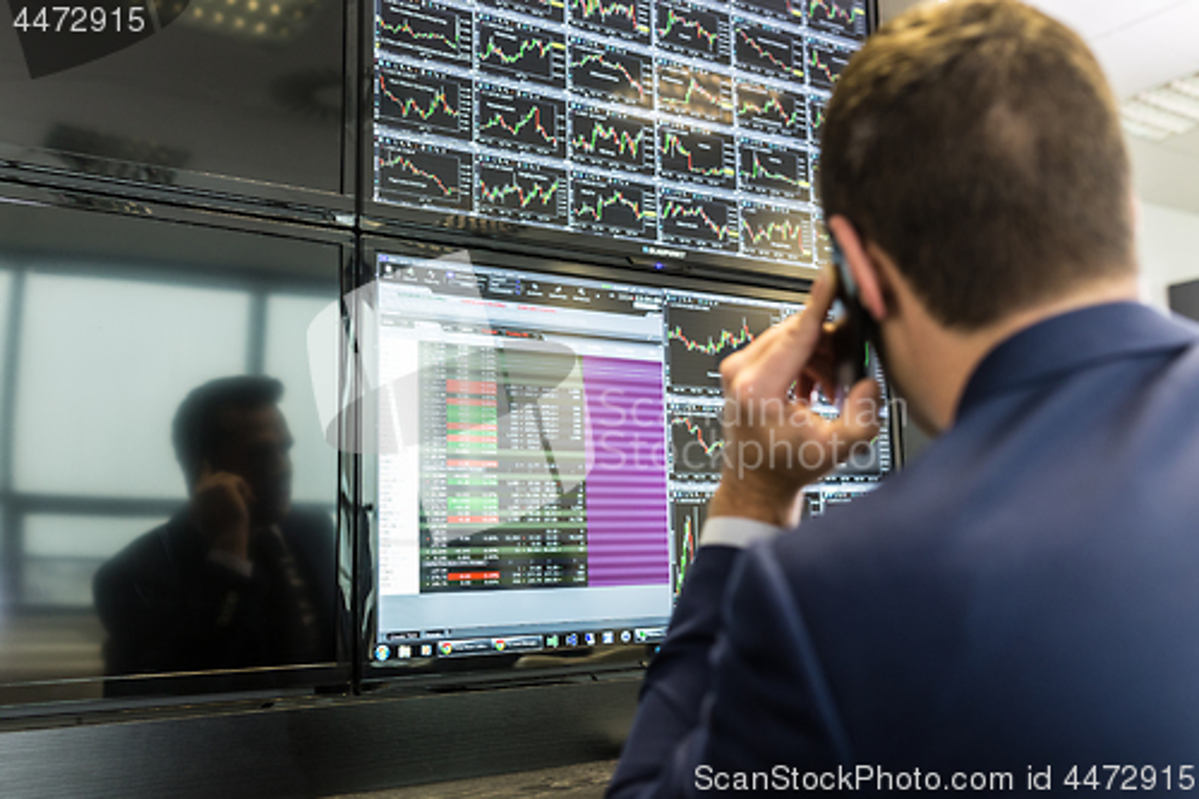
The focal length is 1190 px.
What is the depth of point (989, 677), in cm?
67.7
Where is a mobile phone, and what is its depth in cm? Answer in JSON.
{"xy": [850, 327], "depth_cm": 90.7}
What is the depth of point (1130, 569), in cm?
67.6
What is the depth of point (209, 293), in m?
1.233
